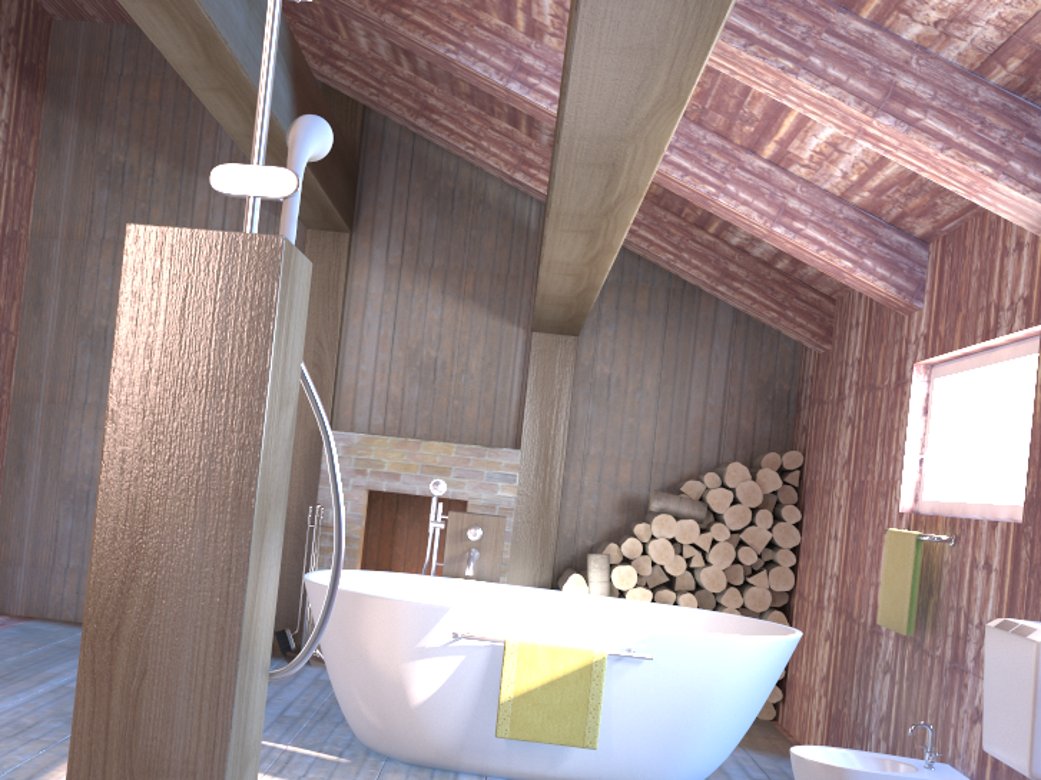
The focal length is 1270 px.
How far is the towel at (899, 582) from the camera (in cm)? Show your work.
Edge pixels: (905, 529), (894, 631)
Real size ≈ 36.5 cm
Size in the image = sqrt((905 - 894)^2 + (631 - 529)^2) = 103 px
Depth = focal length * real size / size in the image = 1270 * 36.5 / 103 = 450.0 cm
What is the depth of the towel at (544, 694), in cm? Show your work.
Edge pixels: (500, 689), (602, 700)
Real size ≈ 37.0 cm
Size in the image = sqrt((602 - 500)^2 + (700 - 689)^2) = 103 px
Depth = focal length * real size / size in the image = 1270 * 37.0 / 103 = 456.2 cm
